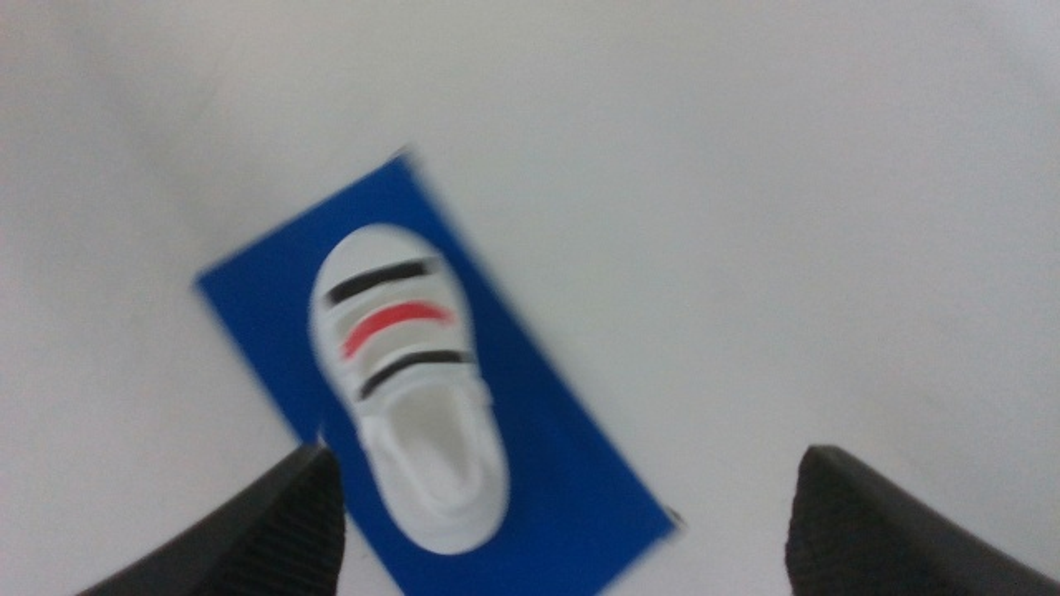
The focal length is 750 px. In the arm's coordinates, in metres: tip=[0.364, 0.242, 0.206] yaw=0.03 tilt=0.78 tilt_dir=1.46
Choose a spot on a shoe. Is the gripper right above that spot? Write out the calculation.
Shoe: pixel (406, 389)
Where the gripper would land: (482, 580)
Gap right in the picture ~ -0.030 m
Gap up in the picture ~ 0.054 m
Picture right, in the arm's axes = (cos(yaw), sin(yaw)) = (cos(0.03), sin(0.03)) = (1.000, 0.030)
Picture up, in the arm's axes = (-sin(yaw), cos(yaw)) = (-0.030, 1.000)
Move = gap right * picture right + gap up * picture up = -0.030 * (1.000, 0.030) + 0.054 * (-0.030, 1.000) = (-0.032, 0.053) m
Goal = tip + move = (0.364, 0.242) + (-0.032, 0.053) = (0.332, 0.295) m
Length of the move = sqrt((-0.032)**2 + 0.053**2) = 0.062 m
Lined up (within 0.02 m)? 0.062 >= 0.02, so no
